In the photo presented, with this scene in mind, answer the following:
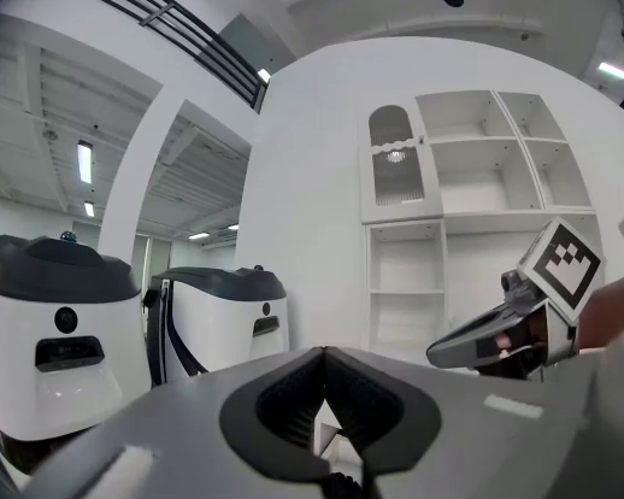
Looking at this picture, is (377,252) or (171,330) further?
(377,252)

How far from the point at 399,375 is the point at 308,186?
1218mm

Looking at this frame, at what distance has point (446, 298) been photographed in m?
0.491

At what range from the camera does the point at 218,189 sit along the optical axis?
10.028 ft

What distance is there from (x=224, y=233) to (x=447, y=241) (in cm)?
519.5

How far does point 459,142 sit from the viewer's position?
0.549m

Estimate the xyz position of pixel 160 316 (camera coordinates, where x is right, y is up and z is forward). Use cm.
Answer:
(-63.2, -26.6, 61.2)

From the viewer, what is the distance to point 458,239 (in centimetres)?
68.2

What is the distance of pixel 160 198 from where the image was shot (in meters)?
3.112

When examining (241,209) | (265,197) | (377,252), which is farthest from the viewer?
(241,209)

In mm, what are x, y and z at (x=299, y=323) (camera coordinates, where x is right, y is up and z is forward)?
(-79, -442, 1033)

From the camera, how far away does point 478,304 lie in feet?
1.906

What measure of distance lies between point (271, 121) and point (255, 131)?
228mm

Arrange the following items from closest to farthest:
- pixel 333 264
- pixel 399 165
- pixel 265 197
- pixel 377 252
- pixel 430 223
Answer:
pixel 430 223, pixel 399 165, pixel 377 252, pixel 333 264, pixel 265 197

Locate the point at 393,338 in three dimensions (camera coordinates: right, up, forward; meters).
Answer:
(0.376, -0.413, 0.740)

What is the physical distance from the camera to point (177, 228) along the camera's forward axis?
486.9 cm

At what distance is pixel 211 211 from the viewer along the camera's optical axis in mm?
3932

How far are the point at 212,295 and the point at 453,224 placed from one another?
933mm

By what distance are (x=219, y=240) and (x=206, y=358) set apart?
17.275ft

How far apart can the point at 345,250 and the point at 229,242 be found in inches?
187.89

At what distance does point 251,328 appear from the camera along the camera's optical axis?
0.636m

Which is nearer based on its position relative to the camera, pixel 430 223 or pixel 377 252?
pixel 430 223

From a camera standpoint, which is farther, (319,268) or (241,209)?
(241,209)
